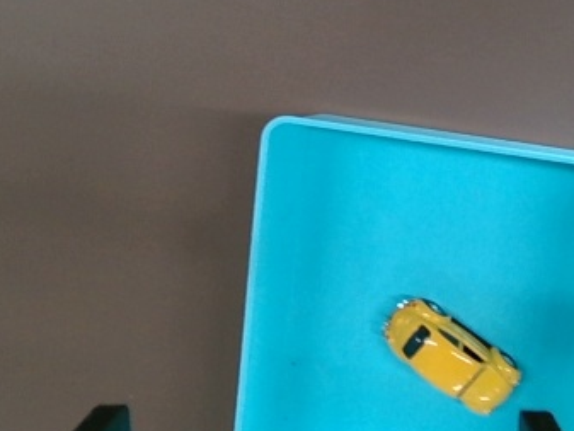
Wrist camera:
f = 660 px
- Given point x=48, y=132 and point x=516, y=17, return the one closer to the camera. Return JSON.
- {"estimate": "point x=516, y=17"}
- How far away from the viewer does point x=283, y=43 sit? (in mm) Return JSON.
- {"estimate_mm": 461}
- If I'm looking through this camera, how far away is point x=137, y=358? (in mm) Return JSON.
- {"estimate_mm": 555}
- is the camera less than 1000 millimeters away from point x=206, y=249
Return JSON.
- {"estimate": true}
